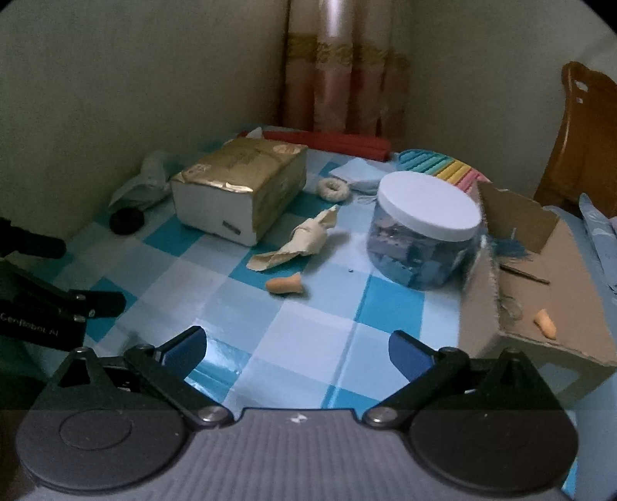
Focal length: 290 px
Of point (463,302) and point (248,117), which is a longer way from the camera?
point (248,117)
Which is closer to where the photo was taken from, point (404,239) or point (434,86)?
point (404,239)
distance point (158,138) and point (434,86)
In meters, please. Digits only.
1.005
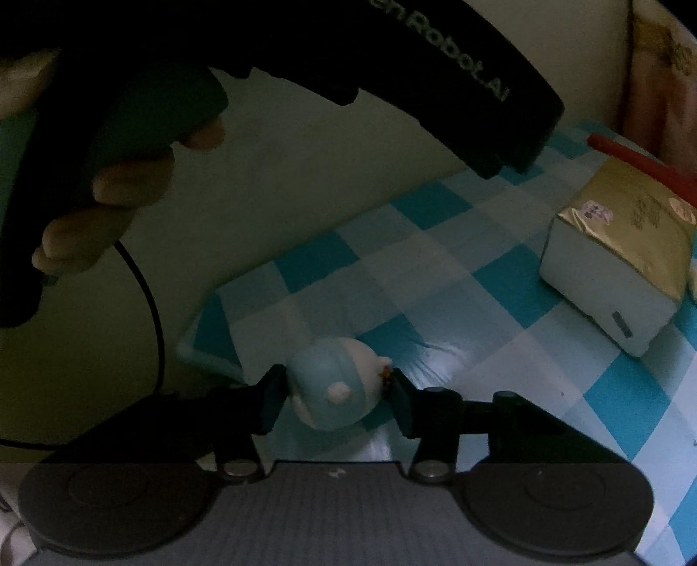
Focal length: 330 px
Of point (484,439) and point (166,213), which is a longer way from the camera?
point (166,213)
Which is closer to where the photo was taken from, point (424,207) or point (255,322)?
point (255,322)
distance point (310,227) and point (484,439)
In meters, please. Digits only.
0.197
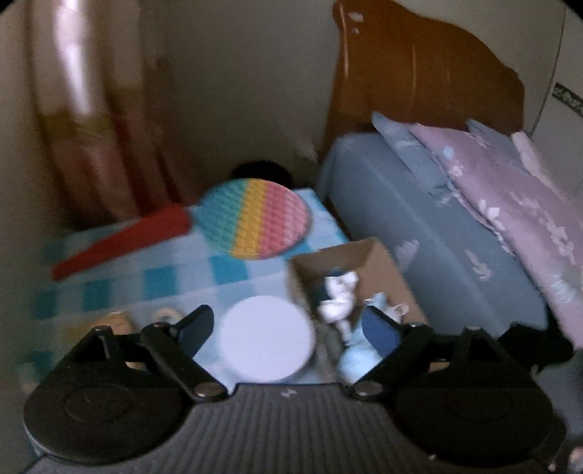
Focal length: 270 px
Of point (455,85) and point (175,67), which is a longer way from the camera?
point (455,85)
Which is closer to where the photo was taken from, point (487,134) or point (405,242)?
point (405,242)
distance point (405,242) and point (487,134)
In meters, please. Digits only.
0.925
